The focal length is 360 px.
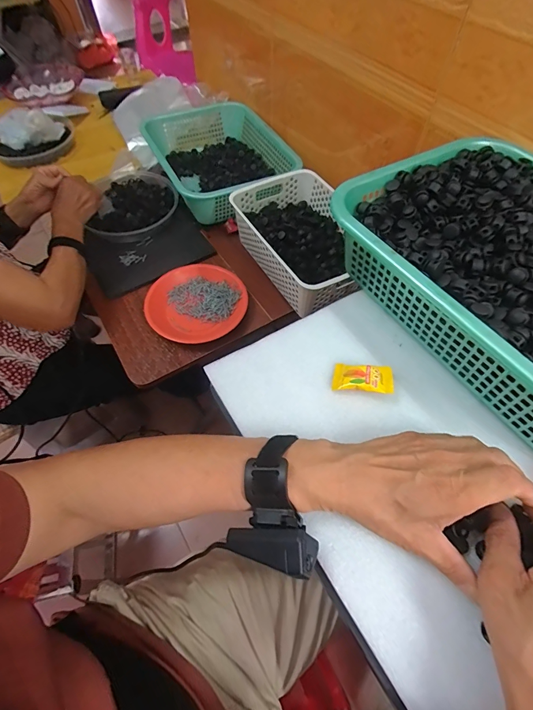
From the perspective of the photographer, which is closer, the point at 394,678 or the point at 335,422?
the point at 394,678

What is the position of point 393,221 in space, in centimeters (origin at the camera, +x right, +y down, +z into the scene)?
(15.5, -16.3, 43.3)

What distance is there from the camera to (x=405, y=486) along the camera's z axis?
266 mm

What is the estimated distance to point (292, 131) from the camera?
3.267 feet

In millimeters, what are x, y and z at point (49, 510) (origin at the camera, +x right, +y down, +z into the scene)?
(-171, 122, 280)

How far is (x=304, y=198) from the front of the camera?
0.846 m

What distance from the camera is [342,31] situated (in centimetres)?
64.1

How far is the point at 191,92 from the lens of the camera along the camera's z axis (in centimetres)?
114.1

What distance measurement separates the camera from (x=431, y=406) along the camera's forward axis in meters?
0.374

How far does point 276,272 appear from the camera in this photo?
2.294 ft

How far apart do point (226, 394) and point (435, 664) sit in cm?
27.5

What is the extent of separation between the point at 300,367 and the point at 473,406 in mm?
183

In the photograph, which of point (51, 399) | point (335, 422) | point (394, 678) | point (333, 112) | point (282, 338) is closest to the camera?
point (394, 678)

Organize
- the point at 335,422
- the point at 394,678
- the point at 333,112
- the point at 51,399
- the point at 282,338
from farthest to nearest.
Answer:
the point at 333,112
the point at 51,399
the point at 282,338
the point at 335,422
the point at 394,678

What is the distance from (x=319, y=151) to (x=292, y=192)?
33.9 centimetres

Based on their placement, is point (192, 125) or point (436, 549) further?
point (192, 125)

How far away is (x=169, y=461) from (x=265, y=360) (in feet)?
0.497

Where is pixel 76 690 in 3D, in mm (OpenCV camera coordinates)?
(-134, 236, 250)

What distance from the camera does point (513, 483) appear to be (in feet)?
0.817

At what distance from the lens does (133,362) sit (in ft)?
2.147

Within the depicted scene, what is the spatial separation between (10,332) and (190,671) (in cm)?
63.8

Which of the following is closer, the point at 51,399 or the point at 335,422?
the point at 335,422

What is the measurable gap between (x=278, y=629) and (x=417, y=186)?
0.554 meters
